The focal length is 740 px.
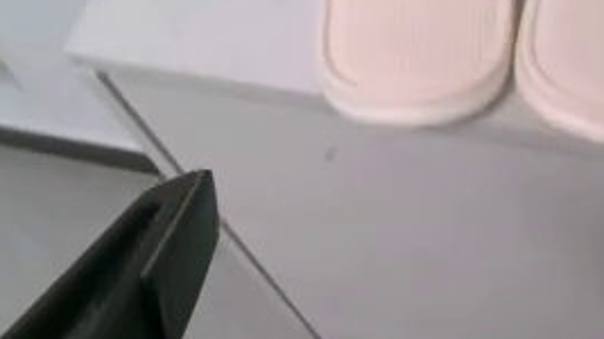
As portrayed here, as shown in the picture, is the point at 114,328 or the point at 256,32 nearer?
the point at 114,328

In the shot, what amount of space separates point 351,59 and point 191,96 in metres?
0.076

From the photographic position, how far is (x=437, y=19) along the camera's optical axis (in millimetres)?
273

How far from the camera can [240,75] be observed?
29.8cm

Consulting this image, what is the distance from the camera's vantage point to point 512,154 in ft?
0.921

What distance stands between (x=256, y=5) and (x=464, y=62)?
0.095 meters

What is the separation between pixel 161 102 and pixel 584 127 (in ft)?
0.584

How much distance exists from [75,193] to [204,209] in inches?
47.94

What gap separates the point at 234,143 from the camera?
34.5cm

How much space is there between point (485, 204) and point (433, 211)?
0.101ft

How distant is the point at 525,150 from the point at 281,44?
105 millimetres

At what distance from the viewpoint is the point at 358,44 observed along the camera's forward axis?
27.8 cm

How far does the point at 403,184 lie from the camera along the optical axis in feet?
1.081

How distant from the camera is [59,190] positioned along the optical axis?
4.272ft

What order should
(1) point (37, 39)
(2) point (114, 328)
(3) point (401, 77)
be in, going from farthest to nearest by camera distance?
1. (1) point (37, 39)
2. (3) point (401, 77)
3. (2) point (114, 328)

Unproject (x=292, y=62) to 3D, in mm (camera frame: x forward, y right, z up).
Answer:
(296, -2, 42)

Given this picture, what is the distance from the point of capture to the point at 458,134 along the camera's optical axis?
0.280 meters

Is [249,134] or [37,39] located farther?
[37,39]

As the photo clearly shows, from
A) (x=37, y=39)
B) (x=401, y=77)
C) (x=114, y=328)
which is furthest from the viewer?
(x=37, y=39)

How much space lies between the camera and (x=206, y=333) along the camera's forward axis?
1143 mm

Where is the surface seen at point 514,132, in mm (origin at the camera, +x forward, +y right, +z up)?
(266, 79, 14)

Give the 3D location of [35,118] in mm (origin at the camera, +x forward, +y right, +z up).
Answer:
(1232, -397, 75)
